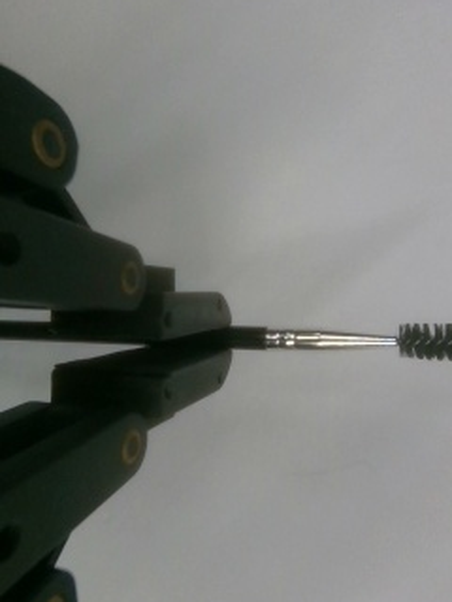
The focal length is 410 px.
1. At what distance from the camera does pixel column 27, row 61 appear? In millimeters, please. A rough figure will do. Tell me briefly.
Maybe 147 mm.
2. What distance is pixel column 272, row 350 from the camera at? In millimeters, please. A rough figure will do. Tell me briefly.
154 mm or so.
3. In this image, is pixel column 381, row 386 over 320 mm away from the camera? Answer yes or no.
No.
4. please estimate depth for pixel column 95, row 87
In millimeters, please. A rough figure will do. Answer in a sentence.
Its depth is about 148 mm.
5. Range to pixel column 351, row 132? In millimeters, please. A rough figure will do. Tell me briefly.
Close to 152 mm.
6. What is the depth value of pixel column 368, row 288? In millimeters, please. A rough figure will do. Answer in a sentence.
That's 155 mm.
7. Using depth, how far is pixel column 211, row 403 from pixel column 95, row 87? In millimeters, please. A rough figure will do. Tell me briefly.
About 124 mm apart.
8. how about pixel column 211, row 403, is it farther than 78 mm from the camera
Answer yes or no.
Yes.
